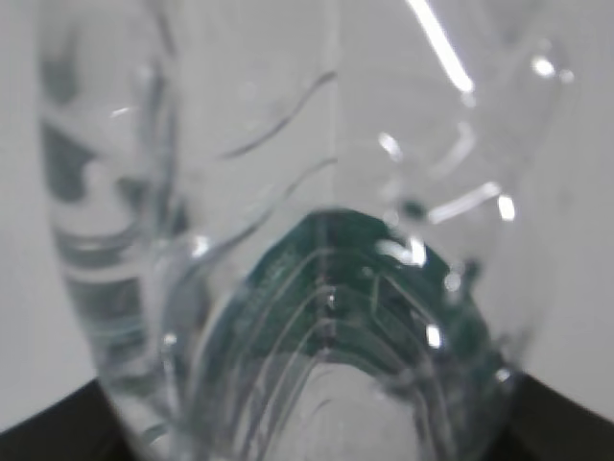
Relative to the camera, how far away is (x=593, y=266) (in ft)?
0.930

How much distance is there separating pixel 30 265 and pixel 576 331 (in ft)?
1.084

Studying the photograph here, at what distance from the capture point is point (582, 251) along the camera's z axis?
0.284 m

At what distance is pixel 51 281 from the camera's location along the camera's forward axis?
30.4 cm

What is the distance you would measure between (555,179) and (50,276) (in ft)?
1.056

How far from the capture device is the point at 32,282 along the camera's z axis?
0.288 m

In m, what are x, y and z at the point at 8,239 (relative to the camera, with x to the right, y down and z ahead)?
(-0.169, 0.015, 0.266)

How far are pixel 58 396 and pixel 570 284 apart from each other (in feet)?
1.122

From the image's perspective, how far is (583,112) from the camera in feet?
0.931

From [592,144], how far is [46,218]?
333 mm

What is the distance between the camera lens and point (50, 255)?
0.984ft

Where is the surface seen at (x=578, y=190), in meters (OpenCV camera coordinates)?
(0.162, -0.013, 0.285)

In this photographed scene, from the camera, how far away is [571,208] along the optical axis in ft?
0.939

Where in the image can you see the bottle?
(289, 144)

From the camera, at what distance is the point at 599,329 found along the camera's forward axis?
11.17 inches
